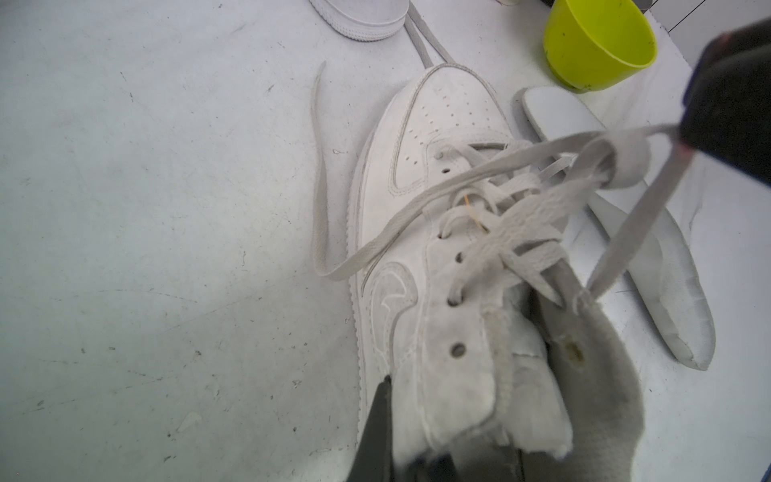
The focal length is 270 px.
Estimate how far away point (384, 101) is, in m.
0.209
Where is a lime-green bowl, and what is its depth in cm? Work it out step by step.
Location: (598, 49)
Opposite edges: (543, 45), (656, 45)
Apparent span = 656 − 543 = 113 px
Actual span ≈ 10.8 cm
Distance = focal length × actual span / apparent span = 270 × 10.8 / 113 = 25.8 cm
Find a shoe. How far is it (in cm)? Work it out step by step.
Location: (368, 21)
Opposite edges: (325, 20), (404, 20)
Apparent span = 404 − 325 = 79 px
Actual span ≈ 6.4 cm
Distance = focal length × actual span / apparent span = 270 × 6.4 / 79 = 21.9 cm
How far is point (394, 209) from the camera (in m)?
0.128
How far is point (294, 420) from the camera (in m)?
0.136
